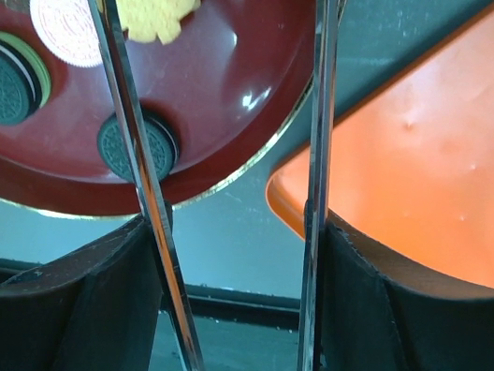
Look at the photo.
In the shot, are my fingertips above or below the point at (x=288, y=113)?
below
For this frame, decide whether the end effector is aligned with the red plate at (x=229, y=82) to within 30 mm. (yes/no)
yes
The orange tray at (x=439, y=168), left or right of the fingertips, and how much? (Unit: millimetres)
105 mm to the right
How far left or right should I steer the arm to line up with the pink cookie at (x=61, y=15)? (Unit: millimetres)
85 mm to the left
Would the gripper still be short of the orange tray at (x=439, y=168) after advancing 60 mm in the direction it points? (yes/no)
no
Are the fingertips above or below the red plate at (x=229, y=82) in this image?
below
